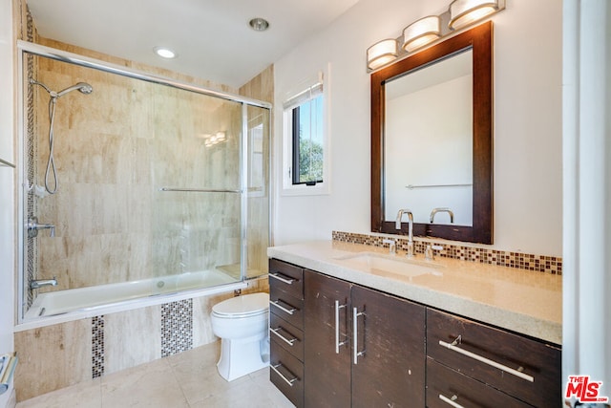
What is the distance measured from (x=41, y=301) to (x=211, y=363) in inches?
53.0

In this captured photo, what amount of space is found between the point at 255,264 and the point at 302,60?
1951 mm

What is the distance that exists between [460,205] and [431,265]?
338 mm

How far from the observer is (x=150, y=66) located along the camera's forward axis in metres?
2.84

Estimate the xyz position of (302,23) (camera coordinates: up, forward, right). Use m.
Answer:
(1.38, 2.12, -0.03)

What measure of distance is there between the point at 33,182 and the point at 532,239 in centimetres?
310

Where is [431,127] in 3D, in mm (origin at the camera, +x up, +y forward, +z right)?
(424, 1545, 702)

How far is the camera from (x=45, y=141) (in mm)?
2334

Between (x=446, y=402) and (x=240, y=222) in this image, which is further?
(x=240, y=222)

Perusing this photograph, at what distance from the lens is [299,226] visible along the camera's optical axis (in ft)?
8.07

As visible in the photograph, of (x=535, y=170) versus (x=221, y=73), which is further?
(x=221, y=73)

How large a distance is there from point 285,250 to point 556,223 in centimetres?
128

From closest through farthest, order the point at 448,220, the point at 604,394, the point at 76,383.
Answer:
the point at 604,394 < the point at 448,220 < the point at 76,383

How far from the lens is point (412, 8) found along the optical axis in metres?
1.59

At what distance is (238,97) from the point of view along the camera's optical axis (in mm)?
2650

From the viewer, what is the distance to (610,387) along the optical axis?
16.5 inches

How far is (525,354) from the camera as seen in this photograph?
0.74m

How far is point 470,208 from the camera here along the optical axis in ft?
4.44

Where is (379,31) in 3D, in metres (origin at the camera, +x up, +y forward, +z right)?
(1.10, 1.77, 0.47)

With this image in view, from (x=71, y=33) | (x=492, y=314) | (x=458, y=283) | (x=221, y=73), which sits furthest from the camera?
(x=221, y=73)

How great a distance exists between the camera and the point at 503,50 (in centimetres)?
124

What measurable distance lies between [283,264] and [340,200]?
66 centimetres

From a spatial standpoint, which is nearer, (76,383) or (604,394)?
(604,394)
